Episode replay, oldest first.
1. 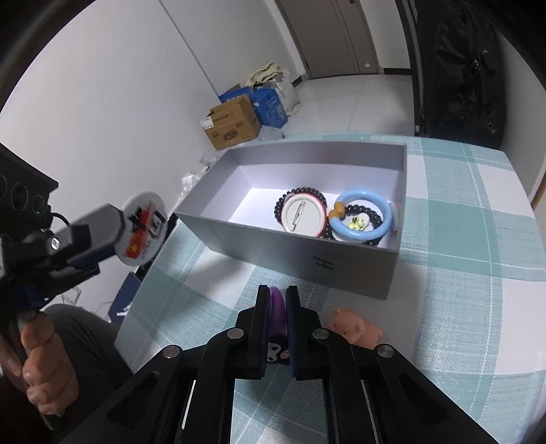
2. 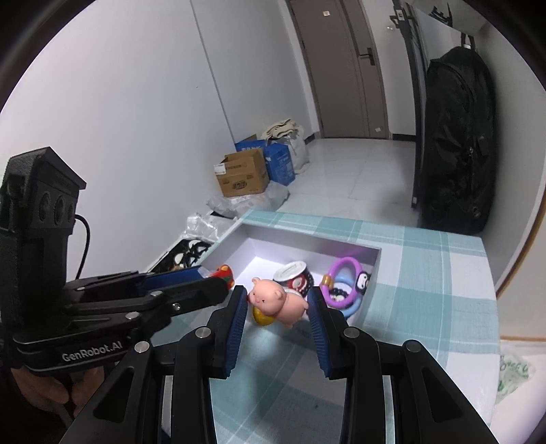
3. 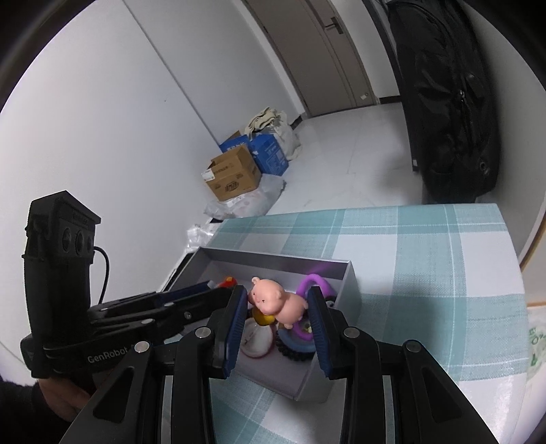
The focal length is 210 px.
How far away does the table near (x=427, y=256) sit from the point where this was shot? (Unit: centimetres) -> 16.7
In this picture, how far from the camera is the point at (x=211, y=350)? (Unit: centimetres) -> 7.0
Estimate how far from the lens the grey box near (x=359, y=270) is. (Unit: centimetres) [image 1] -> 11.0
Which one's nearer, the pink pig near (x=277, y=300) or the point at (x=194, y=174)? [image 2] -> pink pig near (x=277, y=300)
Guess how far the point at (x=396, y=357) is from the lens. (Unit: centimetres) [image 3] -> 6.2
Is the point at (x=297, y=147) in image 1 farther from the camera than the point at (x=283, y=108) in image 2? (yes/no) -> No
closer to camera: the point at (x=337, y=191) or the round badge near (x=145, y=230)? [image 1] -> round badge near (x=145, y=230)
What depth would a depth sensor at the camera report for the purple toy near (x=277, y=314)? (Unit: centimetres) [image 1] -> 10.7
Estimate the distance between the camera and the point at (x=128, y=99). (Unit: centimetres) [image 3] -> 71.1
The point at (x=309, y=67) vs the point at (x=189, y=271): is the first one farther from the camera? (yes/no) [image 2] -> Yes
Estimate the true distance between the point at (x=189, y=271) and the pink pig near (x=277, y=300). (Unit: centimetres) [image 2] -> 7.6
